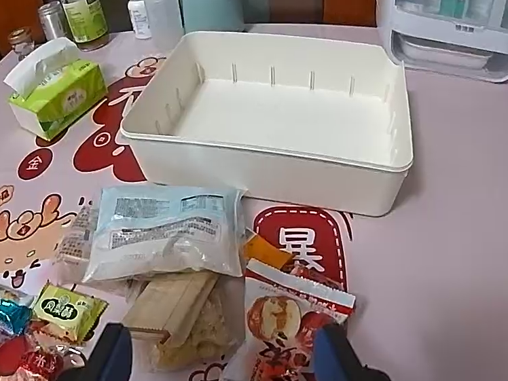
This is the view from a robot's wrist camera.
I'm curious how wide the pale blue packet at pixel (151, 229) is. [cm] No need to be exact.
14

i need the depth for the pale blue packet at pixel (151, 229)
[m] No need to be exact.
0.39

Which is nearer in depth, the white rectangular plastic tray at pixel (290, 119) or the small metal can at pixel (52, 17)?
white rectangular plastic tray

